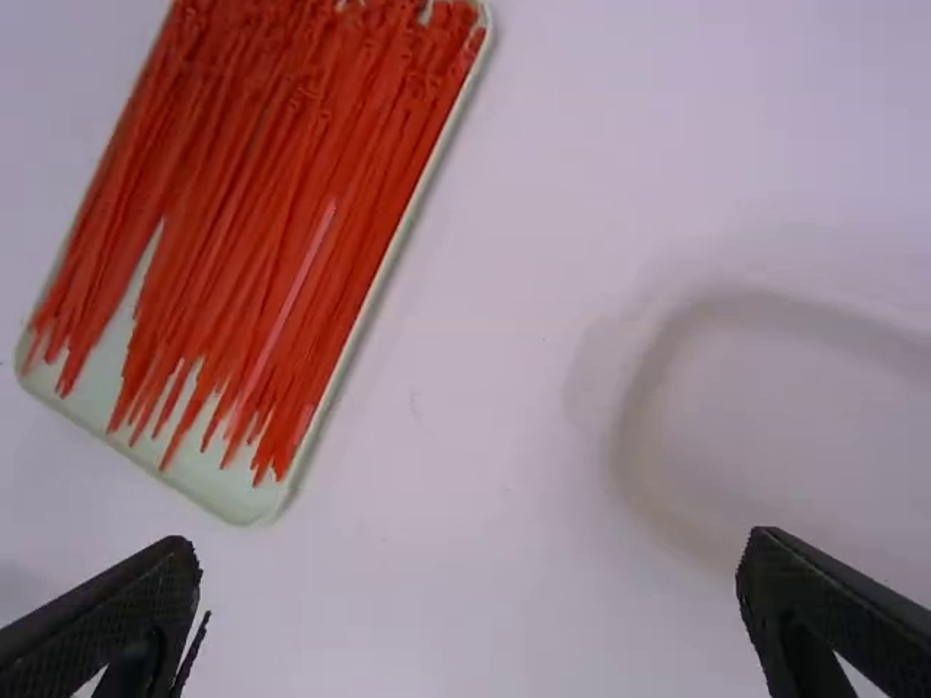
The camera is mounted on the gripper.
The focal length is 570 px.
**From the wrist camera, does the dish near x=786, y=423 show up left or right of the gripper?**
Right

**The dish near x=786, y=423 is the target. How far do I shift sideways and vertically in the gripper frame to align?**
Right: 6 inches and down: 3 inches

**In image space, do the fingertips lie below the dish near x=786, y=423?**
Yes

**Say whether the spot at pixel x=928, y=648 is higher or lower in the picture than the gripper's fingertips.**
Lower

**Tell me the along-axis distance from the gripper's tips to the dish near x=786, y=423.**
7 inches

